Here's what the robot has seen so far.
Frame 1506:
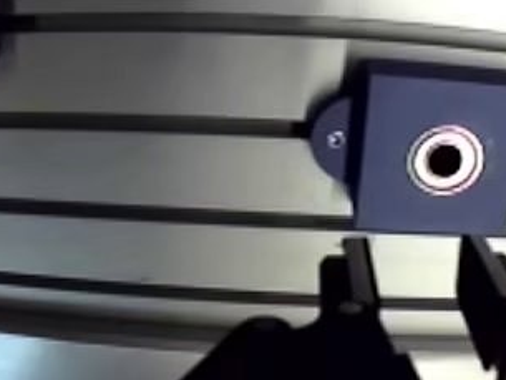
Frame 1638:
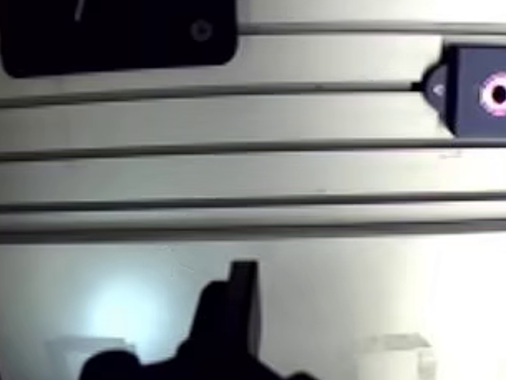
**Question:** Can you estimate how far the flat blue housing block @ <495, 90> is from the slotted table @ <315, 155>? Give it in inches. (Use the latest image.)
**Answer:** 6.3

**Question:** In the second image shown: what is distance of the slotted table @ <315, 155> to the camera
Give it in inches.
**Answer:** 21.2

